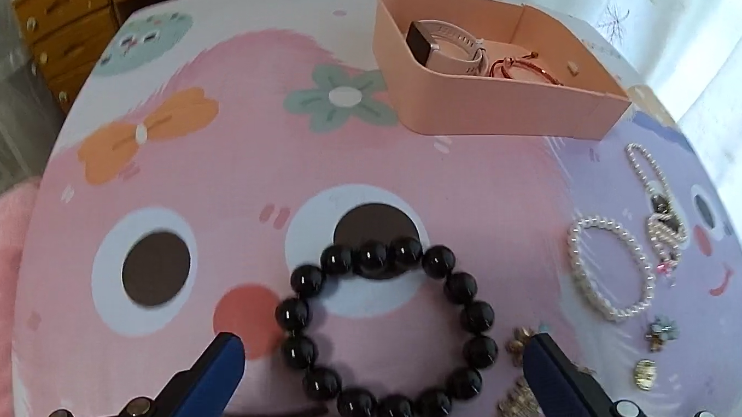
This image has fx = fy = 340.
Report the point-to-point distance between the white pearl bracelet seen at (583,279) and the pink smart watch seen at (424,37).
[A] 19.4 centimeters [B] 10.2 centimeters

[A]

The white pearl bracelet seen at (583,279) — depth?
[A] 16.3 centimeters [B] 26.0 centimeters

[A]

